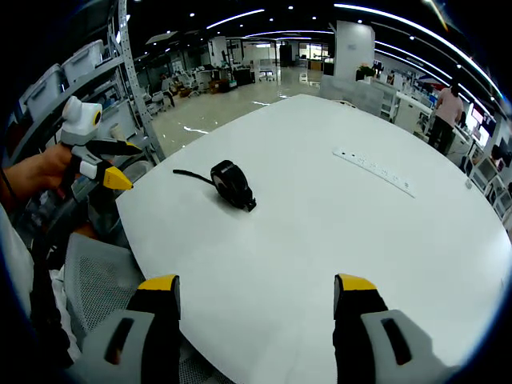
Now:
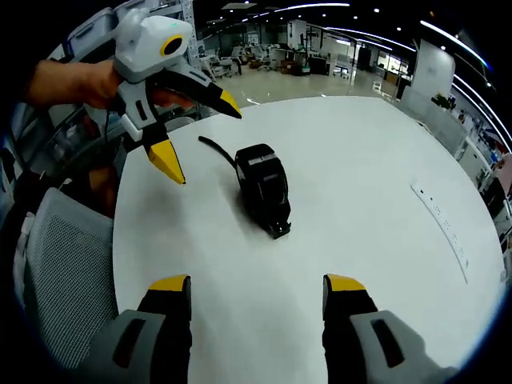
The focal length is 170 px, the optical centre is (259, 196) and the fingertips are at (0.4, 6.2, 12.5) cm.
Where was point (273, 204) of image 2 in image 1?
[241, 191]
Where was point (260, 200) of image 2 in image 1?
[234, 191]
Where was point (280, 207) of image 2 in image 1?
[245, 192]
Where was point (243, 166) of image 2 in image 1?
[219, 175]
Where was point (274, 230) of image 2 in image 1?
[247, 206]
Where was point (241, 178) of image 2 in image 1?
[218, 184]
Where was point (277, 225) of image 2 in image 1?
[248, 203]
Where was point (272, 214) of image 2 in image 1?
[243, 197]
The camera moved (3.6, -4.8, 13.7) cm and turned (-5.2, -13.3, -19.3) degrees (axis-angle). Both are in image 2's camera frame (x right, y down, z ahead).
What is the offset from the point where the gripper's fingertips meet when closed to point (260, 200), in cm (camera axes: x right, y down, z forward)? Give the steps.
In image 1: (234, 191)
Lens distortion: small
Without the rotation = (234, 191) rotated by (5.2, 13.3, 19.3) degrees = (279, 174)
Shift in y = 174 − 200 = -26 px
Pixels from centre = 174 − 196 = -22 px
Depth = (focal length × move down − pixels from centre × move ahead) ÷ shift = (170 × (-4.8) − (-22) × 13.7) ÷ (-26) = (-816 − (-301.4)) ÷ (-26) = -514.6 ÷ (-26) = 19.8 cm
Right of the camera = (x − centre x) × depth ÷ focal length = (260 − 259) × 19.8 ÷ 170 = 0.1 cm
Down from the camera = (y − centre y) × depth ÷ focal length = (200 − 196) × 19.8 ÷ 170 = 0.5 cm
Offset = (right, down, depth) − fingertips = (0.1, 0.5, 19.8) − (0.4, 6.2, 12.5) = (-0.3, -5.7, 7.3) cm
Is that point where the fingertips would close? no
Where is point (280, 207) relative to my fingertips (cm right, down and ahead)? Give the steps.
In image 1: (245, 192)
Lens distortion: small
Without the rotation = (245, 192) rotated by (5.2, 13.3, 19.3) degrees = (289, 179)
Shift in y = 179 − 207 = -28 px
Pixels from centre = 179 − 196 = -17 px
Depth = (focal length × move down − pixels from centre × move ahead) ÷ shift = (170 × (-4.8) − (-17) × 13.7) ÷ (-28) = (-816 − (-232.9)) ÷ (-28) = -583.1 ÷ (-28) = 20.8 cm
Right of the camera = (x − centre x) × depth ÷ focal length = (280 − 259) × 20.8 ÷ 170 = 2.6 cm
Down from the camera = (y − centre y) × depth ÷ focal length = (207 − 196) × 20.8 ÷ 170 = 1.3 cm
Offset = (right, down, depth) − fingertips = (2.6, 1.3, 20.8) − (0.4, 6.2, 12.5) = (2.2, -4.9, 8.3) cm
Is that point where the fingertips would close? no
